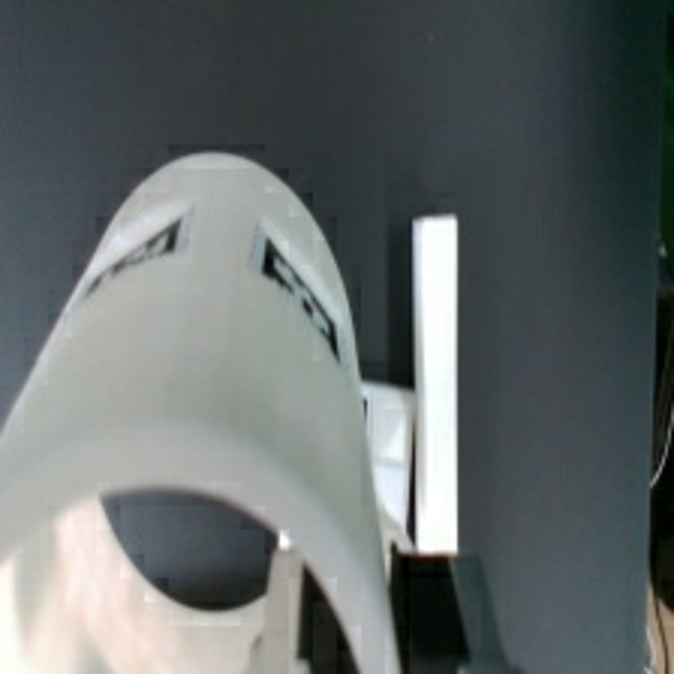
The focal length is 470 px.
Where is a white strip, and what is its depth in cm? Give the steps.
Location: (437, 239)
Opposite edges: (416, 385), (455, 385)
Apparent span = 455 - 416 = 39 px
Actual span: about 2.4 cm
Distance from the camera = focal length * actual span / apparent span = 470 * 2.4 / 39 = 28.9 cm
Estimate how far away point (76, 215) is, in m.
0.307
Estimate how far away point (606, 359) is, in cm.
33.2
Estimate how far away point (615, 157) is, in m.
0.323
